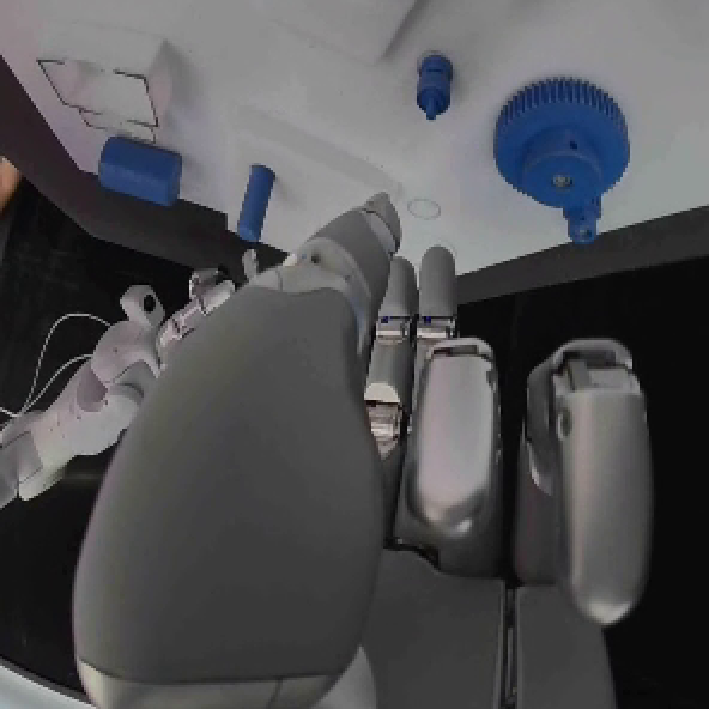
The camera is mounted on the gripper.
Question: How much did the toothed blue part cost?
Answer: Can't tell from a photo.

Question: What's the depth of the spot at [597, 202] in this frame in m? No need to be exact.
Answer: Around 0.13 m

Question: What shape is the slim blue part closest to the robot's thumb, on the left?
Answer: It's a slim cylinder, like a short rod.

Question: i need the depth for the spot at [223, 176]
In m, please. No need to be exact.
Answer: Around 0.22 m

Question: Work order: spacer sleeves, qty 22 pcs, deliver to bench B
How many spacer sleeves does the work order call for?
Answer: It calls for 22 pcs.

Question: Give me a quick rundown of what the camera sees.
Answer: A large grey robot hand fills the foreground, reaching toward a white surface with several blue parts on it, including a toothed gear. A second, lighter robot arm is on the left, with thin white cables near it. The area below the surface is mostly black.

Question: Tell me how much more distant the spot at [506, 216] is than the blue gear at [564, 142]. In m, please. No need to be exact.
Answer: Around 0.09 m

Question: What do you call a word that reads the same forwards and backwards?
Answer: A palindrome.

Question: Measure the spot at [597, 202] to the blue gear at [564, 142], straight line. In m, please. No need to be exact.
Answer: Around 0.04 m

